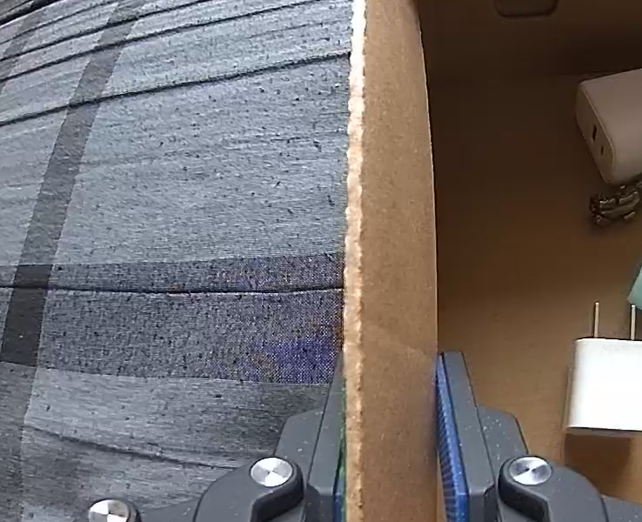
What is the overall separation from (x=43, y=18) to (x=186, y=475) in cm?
37.2

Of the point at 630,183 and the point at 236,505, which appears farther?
the point at 630,183

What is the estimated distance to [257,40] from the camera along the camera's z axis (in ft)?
0.916

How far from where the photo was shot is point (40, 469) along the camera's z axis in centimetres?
21.2

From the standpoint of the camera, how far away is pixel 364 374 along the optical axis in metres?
0.084

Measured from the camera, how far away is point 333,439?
0.088 meters

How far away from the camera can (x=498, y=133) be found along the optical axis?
0.694ft

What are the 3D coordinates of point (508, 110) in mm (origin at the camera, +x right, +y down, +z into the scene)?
(80, -65, 215)

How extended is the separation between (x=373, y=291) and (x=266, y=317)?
0.124 metres

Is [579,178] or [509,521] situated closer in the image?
[509,521]

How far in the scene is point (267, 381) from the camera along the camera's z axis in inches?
7.91

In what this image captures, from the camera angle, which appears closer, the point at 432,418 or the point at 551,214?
the point at 432,418

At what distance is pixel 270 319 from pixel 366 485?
0.451 feet

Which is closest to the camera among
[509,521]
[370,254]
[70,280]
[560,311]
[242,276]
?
[509,521]

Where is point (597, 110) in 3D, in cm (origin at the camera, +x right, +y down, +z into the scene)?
(10.4, -5.7, 17.8)

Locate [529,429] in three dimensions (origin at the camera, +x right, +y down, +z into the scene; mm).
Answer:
(69, 58, 167)

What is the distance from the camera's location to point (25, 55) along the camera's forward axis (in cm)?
35.0

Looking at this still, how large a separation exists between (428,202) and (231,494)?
0.279 feet

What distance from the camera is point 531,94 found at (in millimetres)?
215

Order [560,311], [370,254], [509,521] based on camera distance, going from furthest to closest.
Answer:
[560,311] → [370,254] → [509,521]

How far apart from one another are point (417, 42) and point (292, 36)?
5.48 inches

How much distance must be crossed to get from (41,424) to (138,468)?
0.060 m

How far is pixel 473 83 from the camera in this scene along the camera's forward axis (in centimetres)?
22.4
